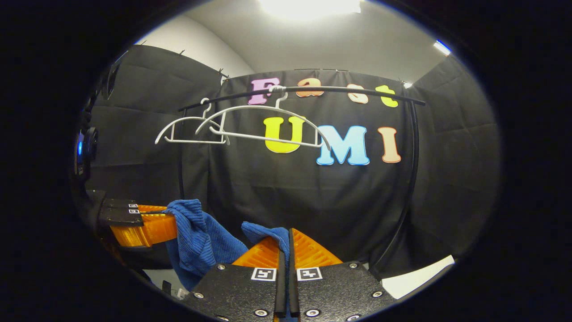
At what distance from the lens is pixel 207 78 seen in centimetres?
95.4

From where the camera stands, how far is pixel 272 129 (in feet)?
3.33

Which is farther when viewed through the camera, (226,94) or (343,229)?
(226,94)

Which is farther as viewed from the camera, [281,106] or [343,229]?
[281,106]

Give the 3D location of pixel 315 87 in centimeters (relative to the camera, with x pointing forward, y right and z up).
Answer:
(34.0, 7.9, 24.1)

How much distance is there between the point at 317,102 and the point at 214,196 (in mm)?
1145

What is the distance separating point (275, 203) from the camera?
0.94 meters

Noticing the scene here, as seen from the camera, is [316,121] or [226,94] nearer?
[316,121]

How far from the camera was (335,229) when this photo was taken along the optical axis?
0.85 m

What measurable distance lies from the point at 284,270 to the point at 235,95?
489 mm

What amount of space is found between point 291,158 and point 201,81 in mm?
1131

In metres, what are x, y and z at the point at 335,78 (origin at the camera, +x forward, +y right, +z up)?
(0.961, 0.416, 0.824)

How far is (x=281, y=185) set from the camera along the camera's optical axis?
0.94m

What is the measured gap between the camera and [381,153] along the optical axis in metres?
0.82

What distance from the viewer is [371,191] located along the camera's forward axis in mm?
820

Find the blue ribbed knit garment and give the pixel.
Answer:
(201, 241)

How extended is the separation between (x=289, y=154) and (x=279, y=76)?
2.675ft

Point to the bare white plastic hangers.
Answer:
(250, 123)

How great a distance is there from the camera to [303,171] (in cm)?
92.3
